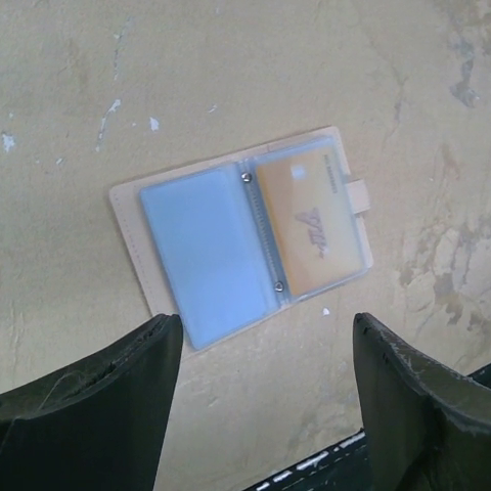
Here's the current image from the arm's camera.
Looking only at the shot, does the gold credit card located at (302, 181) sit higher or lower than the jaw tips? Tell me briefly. The gold credit card located at (302, 181) is higher in the shot.
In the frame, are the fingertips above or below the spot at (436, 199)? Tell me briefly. The fingertips appear below the spot at (436, 199) in the frame.
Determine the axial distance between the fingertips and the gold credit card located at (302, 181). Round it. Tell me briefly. Looks like 0.13m.
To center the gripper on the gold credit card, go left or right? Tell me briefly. My answer: right.
